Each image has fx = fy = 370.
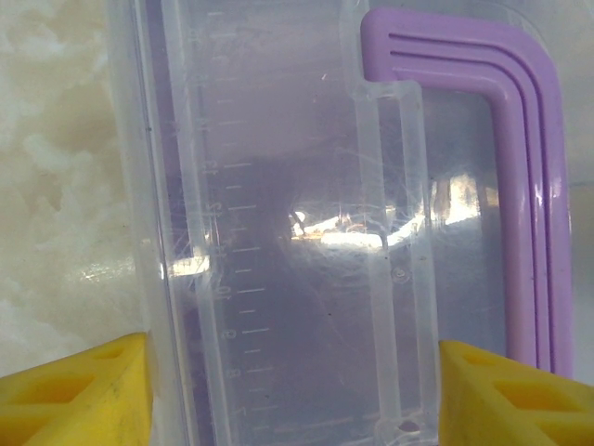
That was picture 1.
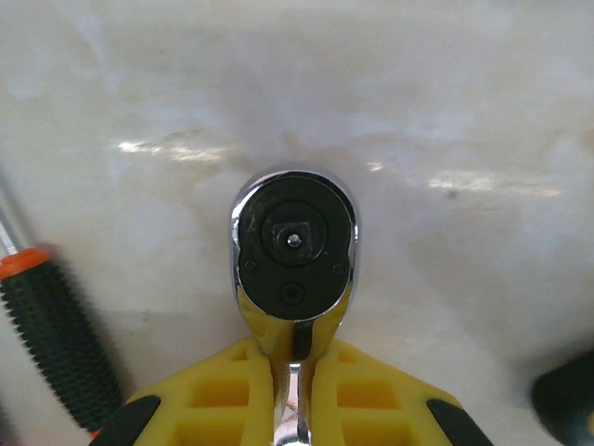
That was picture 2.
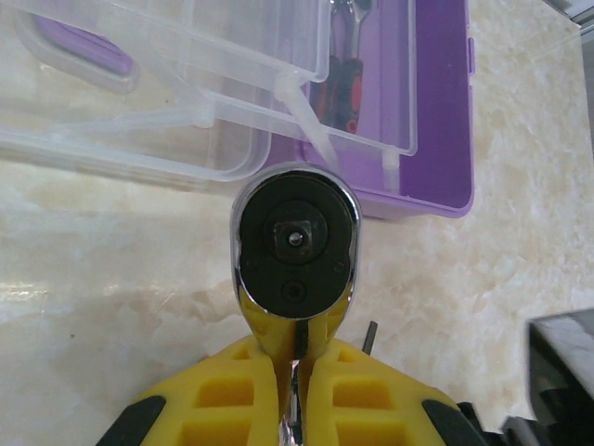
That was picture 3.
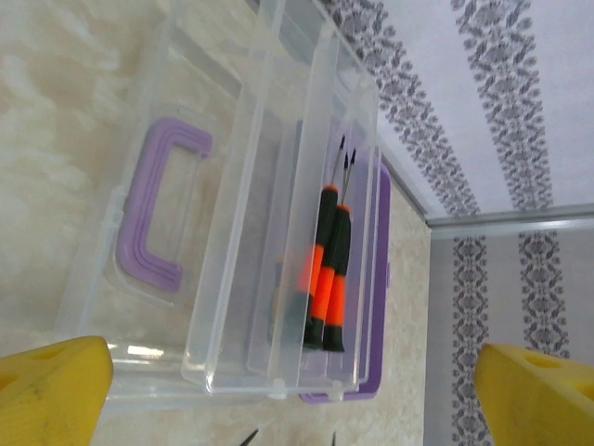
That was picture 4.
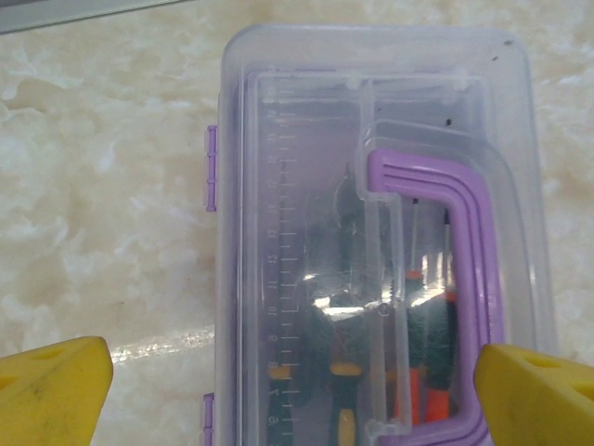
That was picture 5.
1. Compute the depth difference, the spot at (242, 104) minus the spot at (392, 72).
Around -3.8 centimeters.
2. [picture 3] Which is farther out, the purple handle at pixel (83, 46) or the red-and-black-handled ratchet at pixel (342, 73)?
The red-and-black-handled ratchet.
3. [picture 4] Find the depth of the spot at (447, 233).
Around 86.3 centimeters.
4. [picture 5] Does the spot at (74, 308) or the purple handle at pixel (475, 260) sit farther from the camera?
The spot at (74, 308).
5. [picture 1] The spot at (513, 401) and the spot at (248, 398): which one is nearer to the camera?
The spot at (513, 401).
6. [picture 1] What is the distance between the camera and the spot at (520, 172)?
Around 23.3 centimeters.
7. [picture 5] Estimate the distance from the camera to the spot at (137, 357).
Around 25.6 centimeters.
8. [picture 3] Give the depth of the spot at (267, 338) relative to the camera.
Around 7.8 centimeters.
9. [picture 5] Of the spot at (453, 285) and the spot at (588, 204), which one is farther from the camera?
The spot at (588, 204).
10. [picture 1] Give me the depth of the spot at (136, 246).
Around 20.3 centimeters.
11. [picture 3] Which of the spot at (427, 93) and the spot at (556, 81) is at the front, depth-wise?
The spot at (427, 93).
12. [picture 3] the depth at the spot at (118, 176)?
Around 21.4 centimeters.
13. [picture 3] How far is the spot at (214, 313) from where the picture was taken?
Around 23.4 centimeters.
